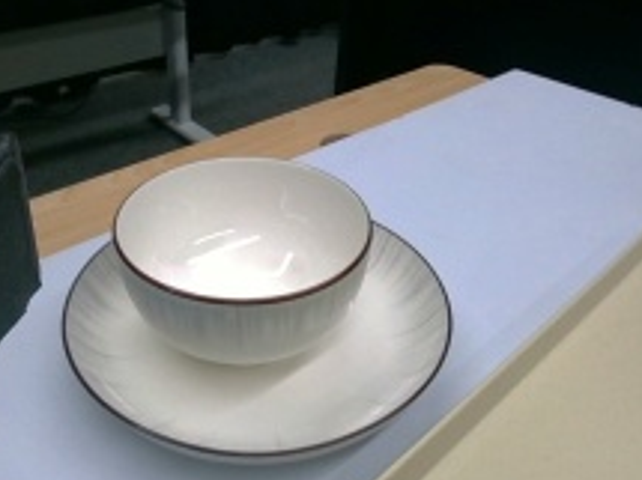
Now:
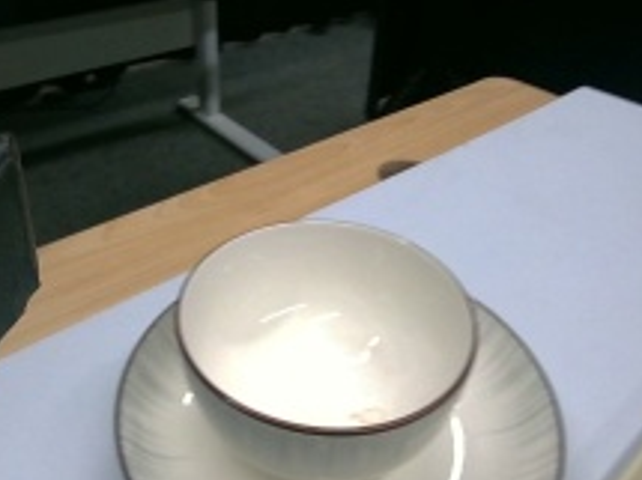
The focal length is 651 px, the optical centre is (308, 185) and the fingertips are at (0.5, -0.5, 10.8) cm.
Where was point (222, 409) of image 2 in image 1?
[147, 291]
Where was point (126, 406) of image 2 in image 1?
[74, 314]
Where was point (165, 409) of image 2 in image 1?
[110, 322]
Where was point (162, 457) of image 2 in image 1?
[108, 356]
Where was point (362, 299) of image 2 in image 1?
[279, 221]
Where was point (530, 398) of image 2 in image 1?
[429, 304]
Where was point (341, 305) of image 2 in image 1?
[262, 228]
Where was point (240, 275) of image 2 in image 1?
[171, 204]
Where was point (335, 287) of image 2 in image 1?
[256, 213]
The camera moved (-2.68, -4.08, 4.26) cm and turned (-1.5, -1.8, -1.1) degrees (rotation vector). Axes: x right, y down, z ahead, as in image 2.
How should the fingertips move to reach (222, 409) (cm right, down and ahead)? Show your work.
In image 1: (147, 291)
Lens distortion: small
Without the rotation = (147, 291) rotated by (1.5, 1.8, 1.1) degrees = (167, 270)
Shift in y = 270 - 409 = -139 px
Pixels from centre = 270 - 185 = 85 px
Depth = (focal length * move down - pixels from centre * move ahead) / shift = (651 * (-4.08) - 85 * 4.26) / (-139) = (-2656.08 - 362.1) / (-139) = -3018.18 / (-139) = 21.7 cm
Right of the camera = (x - centre x) * depth / focal length = (222 - 308) * 21.7 / 651 = -2.9 cm
Down from the camera = (y - centre y) * depth / focal length = (409 - 185) * 21.7 / 651 = 7.5 cm
From the fingertips = (right, down, depth) - fingertips = (-2.9, 7.5, 21.7) - (0.5, -0.5, 10.8) = (-3.4, 8.0, 10.9) cm
Would the fingertips close on that exact spot? no
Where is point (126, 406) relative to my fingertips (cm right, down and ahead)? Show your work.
In image 1: (74, 314)
Lens distortion: small
Without the rotation = (74, 314) rotated by (1.5, 1.8, 1.1) degrees = (96, 291)
Shift in y = 291 - 406 = -115 px
Pixels from centre = 291 - 185 = 106 px
Depth = (focal length * move down - pixels from centre * move ahead) / shift = (651 * (-4.08) - 106 * 4.26) / (-115) = (-2656.08 - 451.56) / (-115) = -3107.64 / (-115) = 27.0 cm
Right of the camera = (x - centre x) * depth / focal length = (126 - 308) * 27.0 / 651 = -7.5 cm
Down from the camera = (y - centre y) * depth / focal length = (406 - 185) * 27.0 / 651 = 9.2 cm
From the fingertips = (right, down, depth) - fingertips = (-7.5, 9.2, 27.0) - (0.5, -0.5, 10.8) = (-8.0, 9.7, 16.2) cm
Would the fingertips close on that exact spot? no
